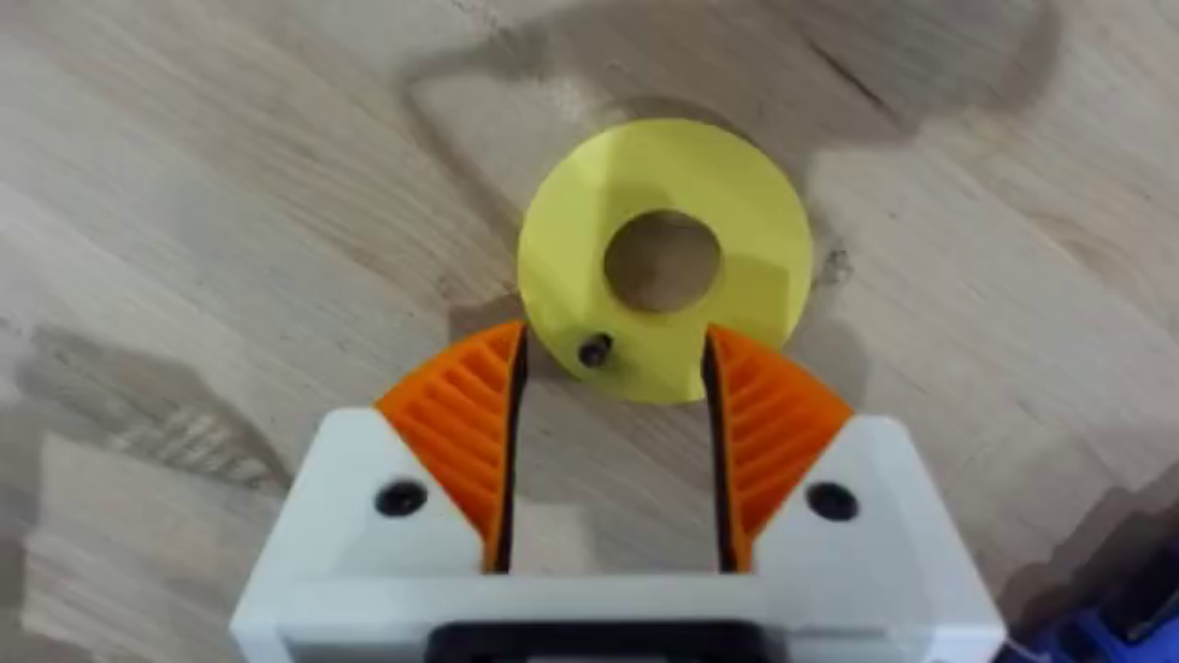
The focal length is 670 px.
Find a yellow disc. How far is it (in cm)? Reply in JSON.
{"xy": [656, 164], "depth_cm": 19.6}
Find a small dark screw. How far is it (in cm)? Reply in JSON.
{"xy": [595, 348], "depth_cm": 20.9}
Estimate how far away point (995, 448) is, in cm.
23.7
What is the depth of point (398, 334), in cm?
23.1
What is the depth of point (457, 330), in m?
0.230
